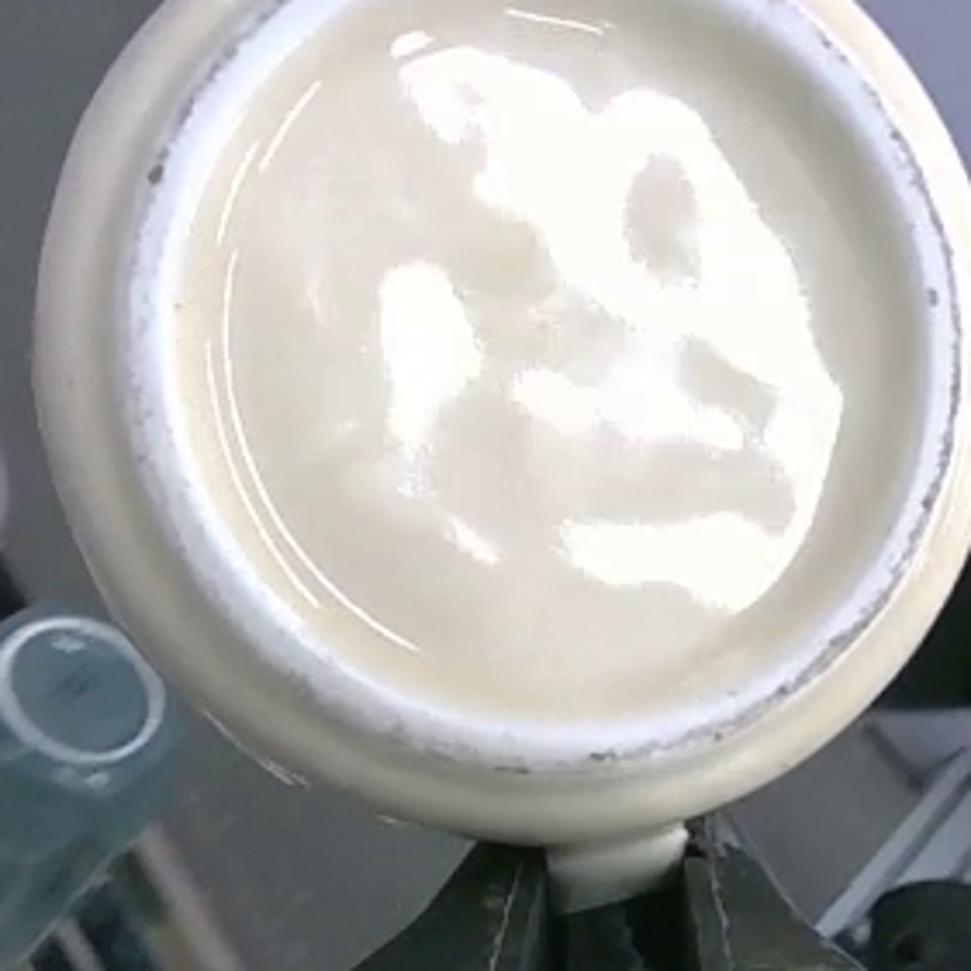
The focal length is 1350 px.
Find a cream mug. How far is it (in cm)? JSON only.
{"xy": [526, 343], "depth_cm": 11.0}
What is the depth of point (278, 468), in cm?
10.6
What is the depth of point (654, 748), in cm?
11.3
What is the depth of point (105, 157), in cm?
10.0
